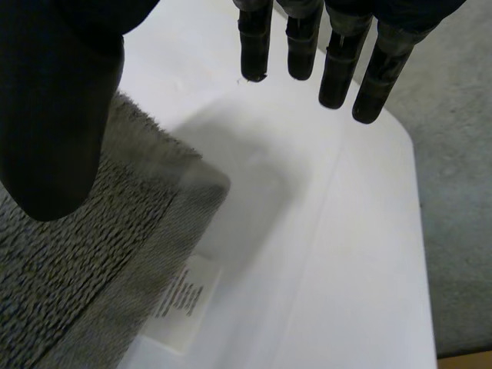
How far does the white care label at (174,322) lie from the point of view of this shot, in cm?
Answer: 13.4 centimeters
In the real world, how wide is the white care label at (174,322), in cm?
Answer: 2.1 centimeters
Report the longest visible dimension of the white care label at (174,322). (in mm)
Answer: 45 millimeters
